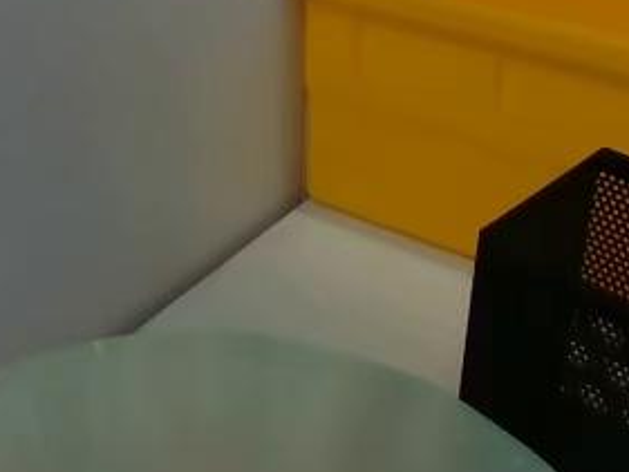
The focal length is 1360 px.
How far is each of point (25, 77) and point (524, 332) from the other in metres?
0.175

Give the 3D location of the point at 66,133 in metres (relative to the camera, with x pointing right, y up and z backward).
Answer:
(-0.085, 0.035, -0.463)

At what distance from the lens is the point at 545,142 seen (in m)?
0.529

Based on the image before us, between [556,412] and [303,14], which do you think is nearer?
[556,412]

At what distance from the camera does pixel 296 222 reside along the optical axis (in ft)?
1.987

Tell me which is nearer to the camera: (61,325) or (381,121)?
(61,325)

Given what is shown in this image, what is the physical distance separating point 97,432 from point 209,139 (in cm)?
15.3

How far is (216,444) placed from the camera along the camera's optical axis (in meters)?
0.439

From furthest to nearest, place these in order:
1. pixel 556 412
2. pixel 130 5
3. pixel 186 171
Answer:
pixel 186 171, pixel 130 5, pixel 556 412

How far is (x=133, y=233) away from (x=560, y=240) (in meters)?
0.162

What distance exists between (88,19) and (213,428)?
14.3 cm

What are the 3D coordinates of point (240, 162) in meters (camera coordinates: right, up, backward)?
(-0.031, 0.031, -0.569)

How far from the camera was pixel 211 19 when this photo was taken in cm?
51.7

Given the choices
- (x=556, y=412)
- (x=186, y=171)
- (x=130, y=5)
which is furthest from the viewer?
(x=186, y=171)

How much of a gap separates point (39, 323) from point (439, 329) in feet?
0.523

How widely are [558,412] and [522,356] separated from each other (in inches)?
0.74

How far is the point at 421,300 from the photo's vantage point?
1.843ft

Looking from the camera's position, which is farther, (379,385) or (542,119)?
(542,119)

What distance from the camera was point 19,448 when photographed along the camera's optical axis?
16.46 inches

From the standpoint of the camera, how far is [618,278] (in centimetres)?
46.2

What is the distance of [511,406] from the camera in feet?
1.383

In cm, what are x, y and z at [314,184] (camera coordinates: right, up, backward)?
(0.0, 2.3, -61.3)

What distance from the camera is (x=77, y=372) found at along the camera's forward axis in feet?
1.415
